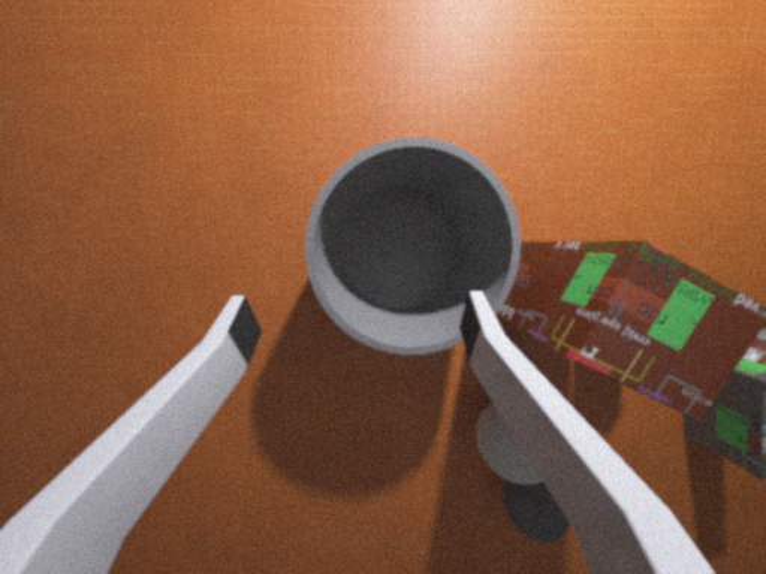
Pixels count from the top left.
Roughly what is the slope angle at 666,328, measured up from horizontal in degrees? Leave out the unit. 0
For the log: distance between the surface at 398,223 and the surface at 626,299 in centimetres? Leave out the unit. 16.6
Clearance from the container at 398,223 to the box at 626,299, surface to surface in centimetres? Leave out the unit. 1.6
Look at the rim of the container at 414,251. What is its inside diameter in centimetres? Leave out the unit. 12.2
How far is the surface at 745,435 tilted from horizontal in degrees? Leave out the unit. 90
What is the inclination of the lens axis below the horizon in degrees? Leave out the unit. 81
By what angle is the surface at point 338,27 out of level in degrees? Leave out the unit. 0
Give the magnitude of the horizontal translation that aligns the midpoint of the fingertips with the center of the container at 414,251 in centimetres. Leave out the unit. 3.7
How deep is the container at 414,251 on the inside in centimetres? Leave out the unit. 7.9
